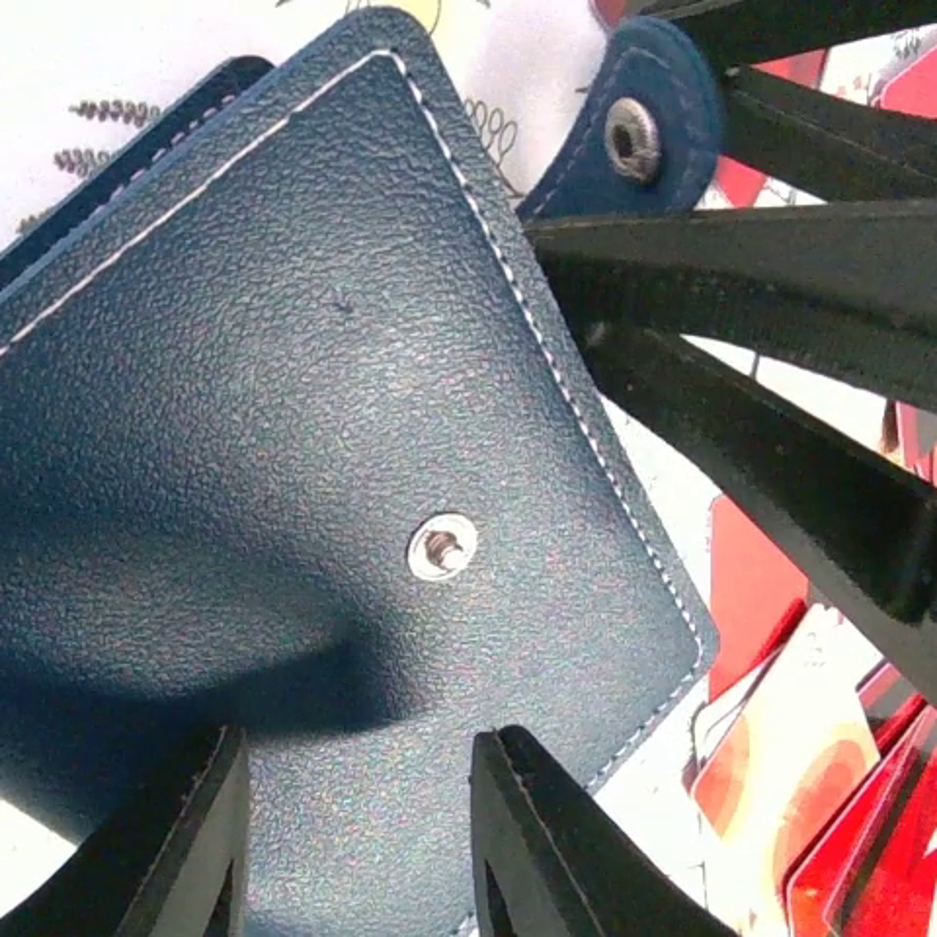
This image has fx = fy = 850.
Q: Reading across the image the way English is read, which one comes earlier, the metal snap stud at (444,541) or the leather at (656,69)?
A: The metal snap stud
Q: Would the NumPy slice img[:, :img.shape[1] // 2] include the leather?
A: No
